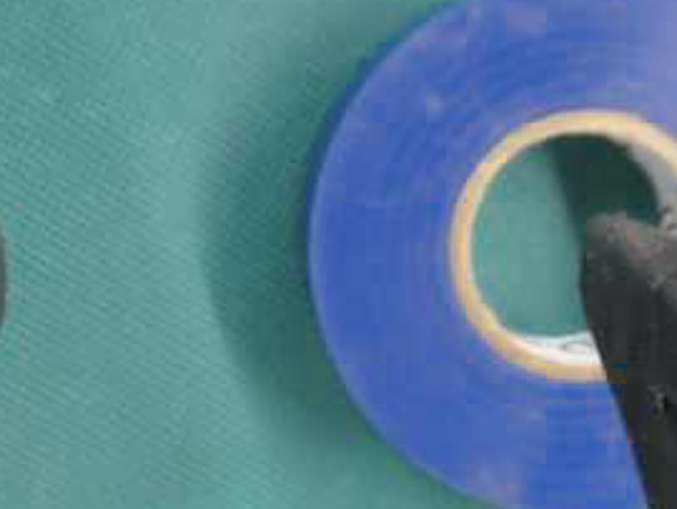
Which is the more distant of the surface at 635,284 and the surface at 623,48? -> Between the surface at 635,284 and the surface at 623,48, the one lying at greater depth is the surface at 623,48.
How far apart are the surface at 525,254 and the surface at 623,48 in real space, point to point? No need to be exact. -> A straight line from the surface at 525,254 to the surface at 623,48 would be 36 mm long.
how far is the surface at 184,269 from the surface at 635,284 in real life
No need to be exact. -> The distance from the surface at 635,284 to the surface at 184,269 is 101 mm.
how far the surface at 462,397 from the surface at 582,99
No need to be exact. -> Between the surface at 462,397 and the surface at 582,99, the distance is 44 mm.
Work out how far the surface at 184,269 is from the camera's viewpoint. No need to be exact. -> Relative to the camera, the surface at 184,269 sits at a depth of 238 mm.
